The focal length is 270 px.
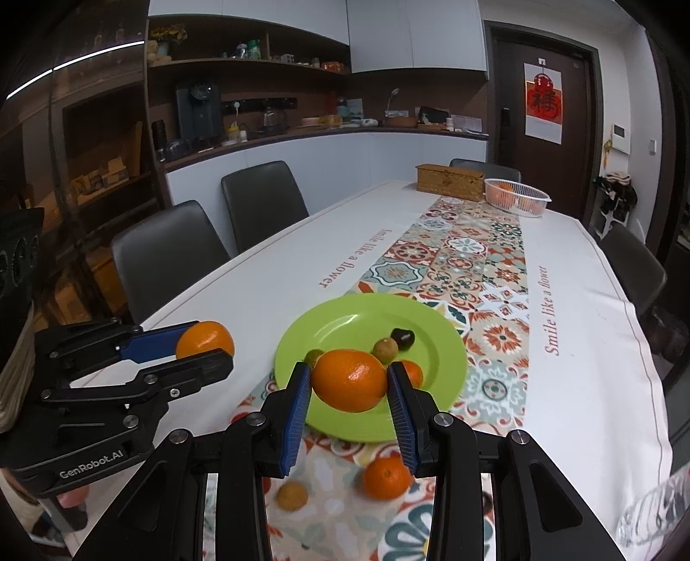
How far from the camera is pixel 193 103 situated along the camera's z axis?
3.017 feet

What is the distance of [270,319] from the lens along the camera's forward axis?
1.270ft

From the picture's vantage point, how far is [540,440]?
0.637 ft

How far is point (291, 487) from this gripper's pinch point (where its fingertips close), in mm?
135

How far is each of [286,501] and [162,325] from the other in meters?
0.375

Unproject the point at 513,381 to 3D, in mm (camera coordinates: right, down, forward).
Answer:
(196, 100, 262)

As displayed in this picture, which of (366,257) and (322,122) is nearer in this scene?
(366,257)

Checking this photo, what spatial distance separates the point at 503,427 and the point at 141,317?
92.8 centimetres

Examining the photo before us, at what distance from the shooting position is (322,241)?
1.974ft

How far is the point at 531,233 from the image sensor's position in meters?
0.615

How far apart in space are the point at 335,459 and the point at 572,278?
57.1 cm

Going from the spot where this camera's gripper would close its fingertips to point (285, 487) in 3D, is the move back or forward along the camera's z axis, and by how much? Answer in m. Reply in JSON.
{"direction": "forward", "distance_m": 0.043}

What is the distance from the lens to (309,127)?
5.020 feet

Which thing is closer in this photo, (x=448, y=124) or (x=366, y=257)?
(x=366, y=257)

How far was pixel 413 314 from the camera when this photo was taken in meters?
0.350

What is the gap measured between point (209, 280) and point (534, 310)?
60.5cm

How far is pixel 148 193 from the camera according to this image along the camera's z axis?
3.227ft

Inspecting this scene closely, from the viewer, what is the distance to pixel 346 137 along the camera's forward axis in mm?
1554

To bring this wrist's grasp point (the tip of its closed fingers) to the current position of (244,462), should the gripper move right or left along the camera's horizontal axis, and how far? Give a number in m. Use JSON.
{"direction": "left", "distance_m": 0.029}

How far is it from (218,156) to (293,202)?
16.41 inches

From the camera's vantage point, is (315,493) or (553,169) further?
(553,169)

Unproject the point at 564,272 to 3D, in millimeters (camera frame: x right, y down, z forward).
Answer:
(478, -54, 445)

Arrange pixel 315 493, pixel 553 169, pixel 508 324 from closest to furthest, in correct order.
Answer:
1. pixel 315 493
2. pixel 508 324
3. pixel 553 169

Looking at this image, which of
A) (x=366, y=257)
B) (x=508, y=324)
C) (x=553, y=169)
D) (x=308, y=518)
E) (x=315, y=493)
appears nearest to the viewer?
(x=308, y=518)

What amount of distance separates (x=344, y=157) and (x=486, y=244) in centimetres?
136.4

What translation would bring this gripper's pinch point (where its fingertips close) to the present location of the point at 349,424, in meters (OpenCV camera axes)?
(-0.001, 0.082, 0.099)

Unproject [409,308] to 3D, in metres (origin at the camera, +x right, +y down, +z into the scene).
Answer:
(0.083, 0.015, 0.358)
